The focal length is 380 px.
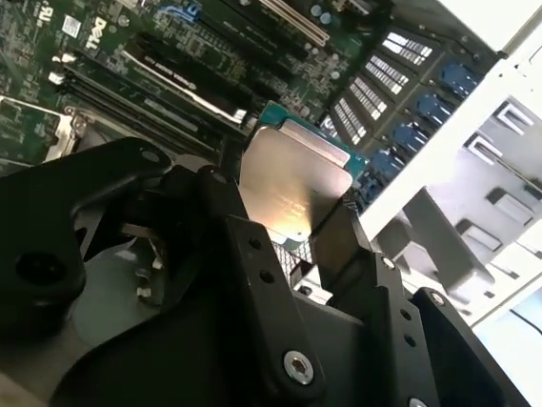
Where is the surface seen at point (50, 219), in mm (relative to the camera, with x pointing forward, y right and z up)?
(71, -42, -3)

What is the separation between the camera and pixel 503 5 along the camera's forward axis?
16.1 centimetres

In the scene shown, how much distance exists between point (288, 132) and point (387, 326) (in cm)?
7.5

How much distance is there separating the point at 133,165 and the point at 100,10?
0.837 ft

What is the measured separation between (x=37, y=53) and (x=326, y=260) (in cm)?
30.3

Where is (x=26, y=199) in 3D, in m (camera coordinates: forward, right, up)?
(0.073, -0.047, 0.001)

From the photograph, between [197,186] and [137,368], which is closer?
[137,368]

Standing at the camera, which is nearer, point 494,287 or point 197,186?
point 197,186

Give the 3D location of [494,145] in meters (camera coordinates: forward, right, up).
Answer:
(0.373, 0.224, 0.058)

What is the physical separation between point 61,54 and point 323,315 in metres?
0.322

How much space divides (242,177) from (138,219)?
0.149 feet

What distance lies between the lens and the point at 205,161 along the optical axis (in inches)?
5.07

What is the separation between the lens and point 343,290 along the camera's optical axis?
0.123 metres

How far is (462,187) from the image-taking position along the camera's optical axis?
1.306 ft

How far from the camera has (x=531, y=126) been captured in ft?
1.192

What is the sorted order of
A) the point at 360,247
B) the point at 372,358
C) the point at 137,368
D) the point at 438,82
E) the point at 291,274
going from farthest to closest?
1. the point at 291,274
2. the point at 438,82
3. the point at 360,247
4. the point at 372,358
5. the point at 137,368

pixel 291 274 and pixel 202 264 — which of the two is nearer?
pixel 202 264

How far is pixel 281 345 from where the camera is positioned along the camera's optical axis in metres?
0.064

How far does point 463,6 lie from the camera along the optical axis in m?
0.161

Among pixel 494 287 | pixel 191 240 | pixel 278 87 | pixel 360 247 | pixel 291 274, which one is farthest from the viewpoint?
pixel 494 287

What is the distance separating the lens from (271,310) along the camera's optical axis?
0.232 feet

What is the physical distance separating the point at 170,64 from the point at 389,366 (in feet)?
0.759

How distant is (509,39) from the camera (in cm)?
16.9
